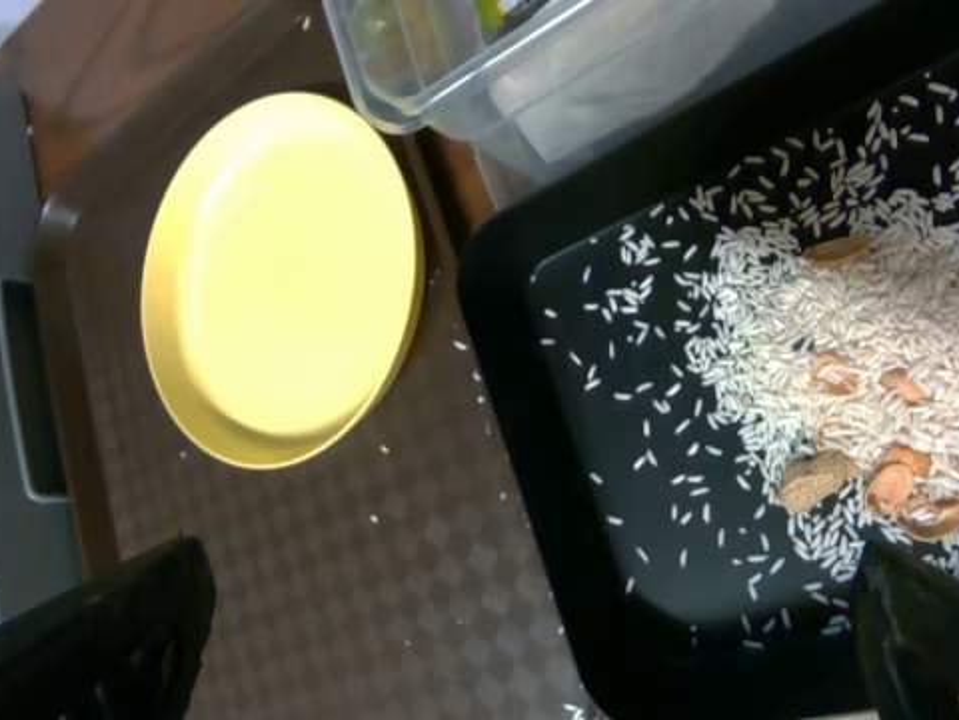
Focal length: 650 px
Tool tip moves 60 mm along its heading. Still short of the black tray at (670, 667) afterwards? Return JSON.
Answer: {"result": true}
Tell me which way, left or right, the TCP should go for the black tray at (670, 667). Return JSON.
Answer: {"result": "right"}
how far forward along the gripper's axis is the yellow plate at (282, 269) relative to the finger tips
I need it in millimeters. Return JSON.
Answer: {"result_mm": 248}
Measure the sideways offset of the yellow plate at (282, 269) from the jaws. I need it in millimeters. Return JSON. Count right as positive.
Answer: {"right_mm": -125}
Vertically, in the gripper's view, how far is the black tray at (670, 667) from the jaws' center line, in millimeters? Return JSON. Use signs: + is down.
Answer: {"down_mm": 131}
